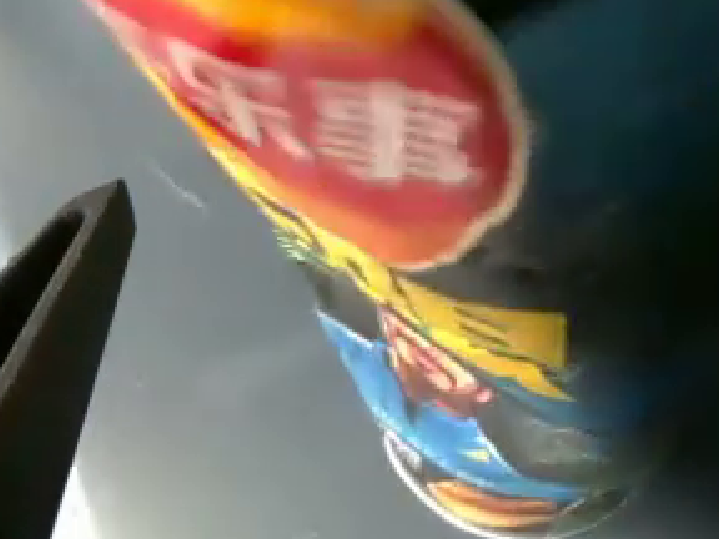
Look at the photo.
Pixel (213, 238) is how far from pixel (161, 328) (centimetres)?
3.1 centimetres
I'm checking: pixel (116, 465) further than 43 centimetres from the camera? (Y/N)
N
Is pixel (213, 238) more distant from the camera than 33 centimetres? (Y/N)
N
